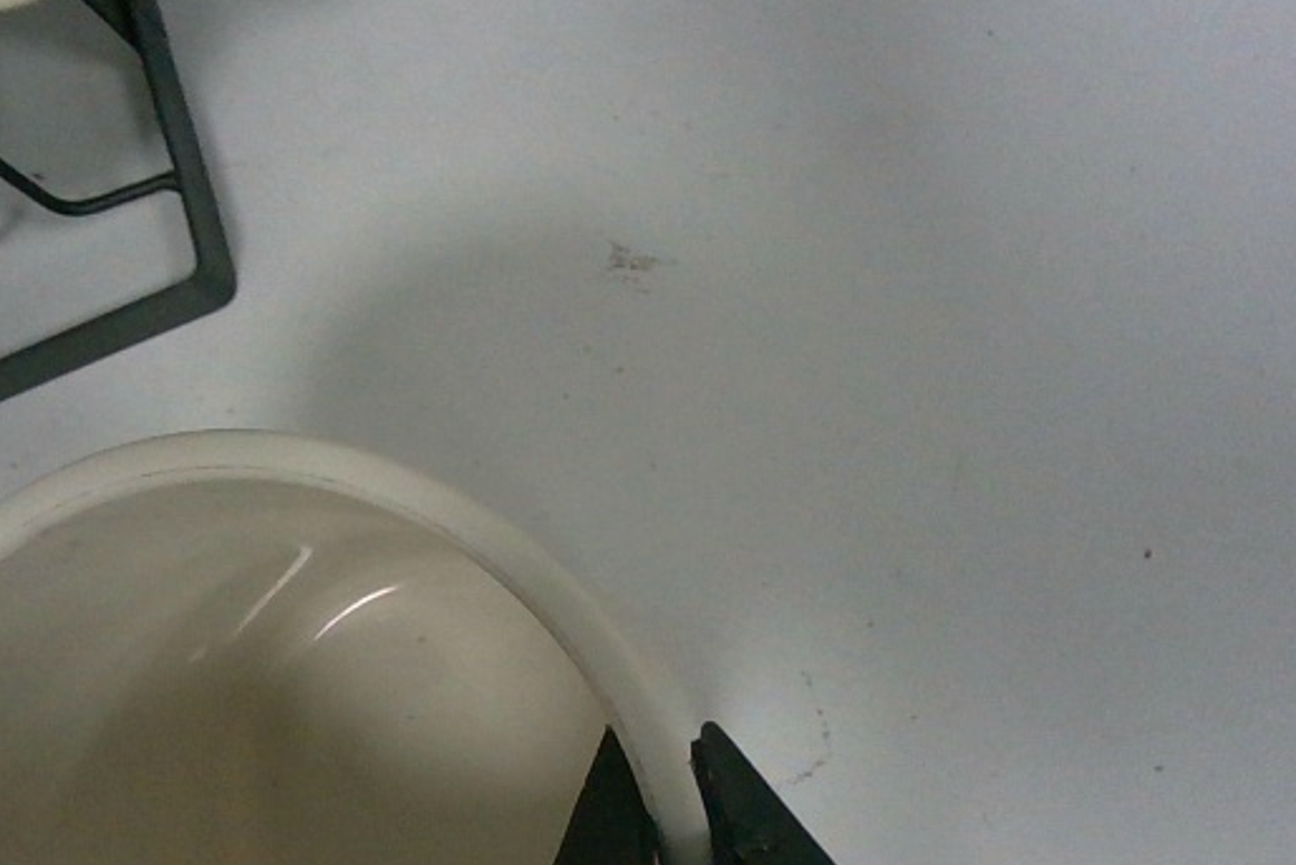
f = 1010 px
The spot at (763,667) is 0.000 m above the work surface.
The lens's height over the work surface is 0.184 m.
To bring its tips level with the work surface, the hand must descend 0.082 m.
